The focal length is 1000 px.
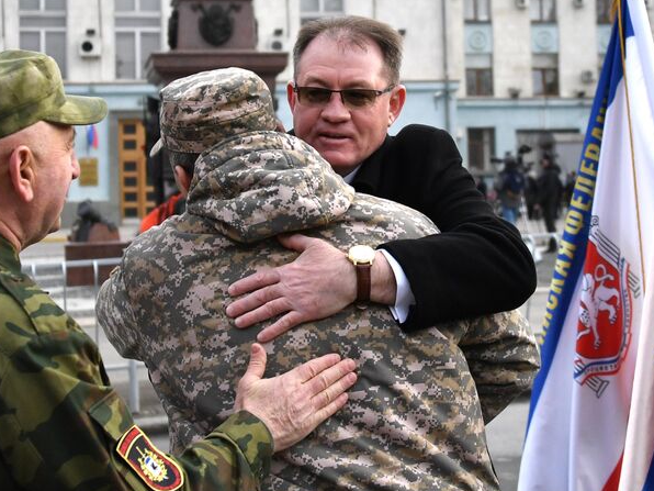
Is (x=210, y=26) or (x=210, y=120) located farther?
(x=210, y=26)

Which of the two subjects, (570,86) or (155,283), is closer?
(155,283)

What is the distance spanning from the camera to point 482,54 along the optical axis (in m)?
38.6

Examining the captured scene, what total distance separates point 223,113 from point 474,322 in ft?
2.14

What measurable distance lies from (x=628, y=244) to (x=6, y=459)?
9.31ft

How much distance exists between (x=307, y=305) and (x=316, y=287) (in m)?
0.04

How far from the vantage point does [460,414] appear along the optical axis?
1873mm

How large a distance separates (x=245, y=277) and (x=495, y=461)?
5.02 meters

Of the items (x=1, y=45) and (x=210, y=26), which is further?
(x=1, y=45)

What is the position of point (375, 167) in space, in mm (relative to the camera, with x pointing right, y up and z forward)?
(119, 191, 2445)

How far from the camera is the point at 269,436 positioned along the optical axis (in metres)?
1.76

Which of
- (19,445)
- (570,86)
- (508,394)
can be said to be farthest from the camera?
(570,86)

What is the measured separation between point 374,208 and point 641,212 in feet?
6.99

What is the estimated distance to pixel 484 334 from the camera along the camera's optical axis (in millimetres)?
2030

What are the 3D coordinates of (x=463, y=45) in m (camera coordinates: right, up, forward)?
(5.23, 7.64, 38.27)

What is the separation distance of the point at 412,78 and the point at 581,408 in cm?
2993

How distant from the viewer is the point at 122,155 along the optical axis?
31.2 meters

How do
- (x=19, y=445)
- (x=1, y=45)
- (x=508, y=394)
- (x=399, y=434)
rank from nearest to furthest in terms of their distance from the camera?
(x=19, y=445), (x=399, y=434), (x=508, y=394), (x=1, y=45)

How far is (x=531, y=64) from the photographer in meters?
38.9

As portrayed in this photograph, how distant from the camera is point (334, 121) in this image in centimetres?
243

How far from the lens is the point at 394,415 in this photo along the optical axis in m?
1.80

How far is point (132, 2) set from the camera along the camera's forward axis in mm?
32193

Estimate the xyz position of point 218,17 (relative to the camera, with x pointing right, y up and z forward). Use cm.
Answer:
(-130, 275, 1204)
